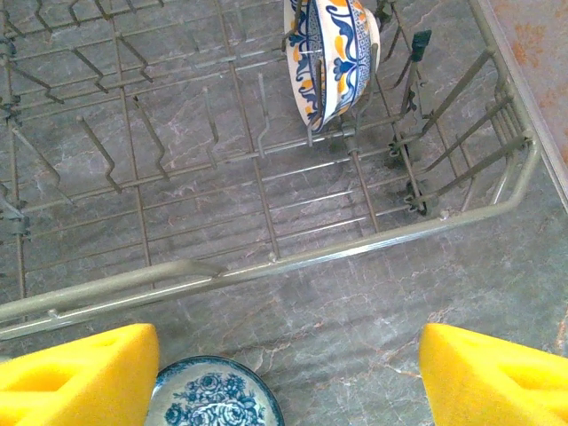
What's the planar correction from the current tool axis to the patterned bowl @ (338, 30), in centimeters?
Move 3.3cm to the right and 7.9cm up.
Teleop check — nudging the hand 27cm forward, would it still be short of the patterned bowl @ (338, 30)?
no
